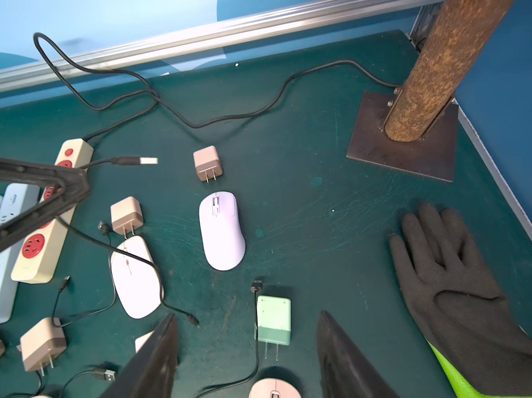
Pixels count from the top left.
<question>Sideways, where's the black glove seen at column 457, row 302 compared to the fingertips? (Unit: cm)</question>
<answer>Right: 24.3 cm</answer>
<question>How far does the TCP still need to travel forward to reach the level of the black glove seen at column 457, row 302? (Unit: cm)</question>
<answer>12.9 cm</answer>
